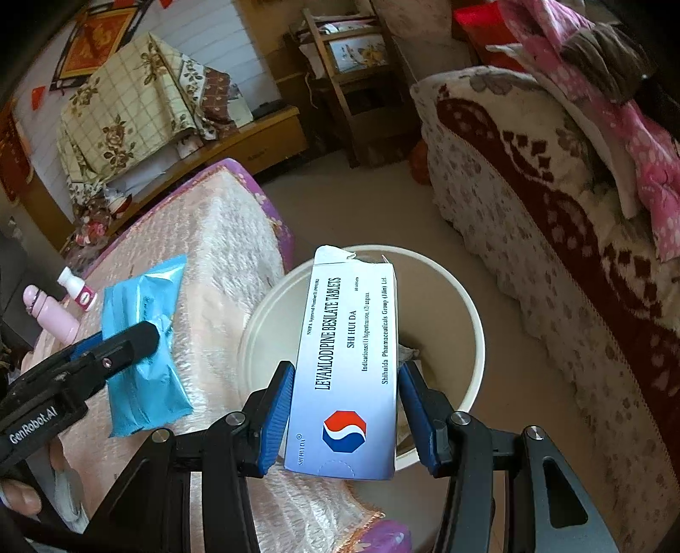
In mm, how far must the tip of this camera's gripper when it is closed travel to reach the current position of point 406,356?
325

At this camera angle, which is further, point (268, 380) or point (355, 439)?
point (268, 380)

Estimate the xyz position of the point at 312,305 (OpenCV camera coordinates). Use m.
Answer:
(-0.015, 0.002, 0.127)

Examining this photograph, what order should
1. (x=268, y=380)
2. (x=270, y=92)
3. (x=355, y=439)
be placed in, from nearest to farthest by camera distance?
(x=355, y=439), (x=268, y=380), (x=270, y=92)

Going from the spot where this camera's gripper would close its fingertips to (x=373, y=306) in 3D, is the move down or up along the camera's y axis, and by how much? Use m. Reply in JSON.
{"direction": "up", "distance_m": 0.034}

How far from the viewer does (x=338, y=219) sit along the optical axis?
101.1 centimetres

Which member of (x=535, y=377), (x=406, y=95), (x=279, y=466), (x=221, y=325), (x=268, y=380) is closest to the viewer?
(x=279, y=466)

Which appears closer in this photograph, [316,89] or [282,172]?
[316,89]

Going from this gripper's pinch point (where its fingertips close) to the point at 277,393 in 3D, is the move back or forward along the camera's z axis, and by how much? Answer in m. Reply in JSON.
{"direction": "back", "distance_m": 0.039}

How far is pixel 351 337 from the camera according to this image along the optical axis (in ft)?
0.38

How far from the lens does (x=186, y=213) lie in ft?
1.36

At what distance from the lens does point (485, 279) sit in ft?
2.15

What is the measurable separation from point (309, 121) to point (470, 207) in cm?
127.5

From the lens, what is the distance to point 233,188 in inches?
19.46

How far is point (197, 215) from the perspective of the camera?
0.38 metres

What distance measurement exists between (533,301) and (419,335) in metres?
0.30

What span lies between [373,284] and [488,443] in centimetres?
9.1

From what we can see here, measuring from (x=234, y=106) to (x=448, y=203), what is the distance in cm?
126.4

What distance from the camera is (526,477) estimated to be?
1.81 inches

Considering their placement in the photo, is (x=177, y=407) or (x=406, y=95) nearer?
(x=177, y=407)

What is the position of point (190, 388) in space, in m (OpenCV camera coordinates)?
(-0.123, 0.070, 0.179)

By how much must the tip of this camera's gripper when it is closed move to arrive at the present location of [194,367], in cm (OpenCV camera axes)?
(-12.7, 2.0, 6.5)

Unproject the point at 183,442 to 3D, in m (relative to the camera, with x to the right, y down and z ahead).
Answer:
(-0.052, 0.046, 0.066)

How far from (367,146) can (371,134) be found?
66 mm

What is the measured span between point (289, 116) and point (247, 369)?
129.3cm

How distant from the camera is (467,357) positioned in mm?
240

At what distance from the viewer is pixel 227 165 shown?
54.6cm
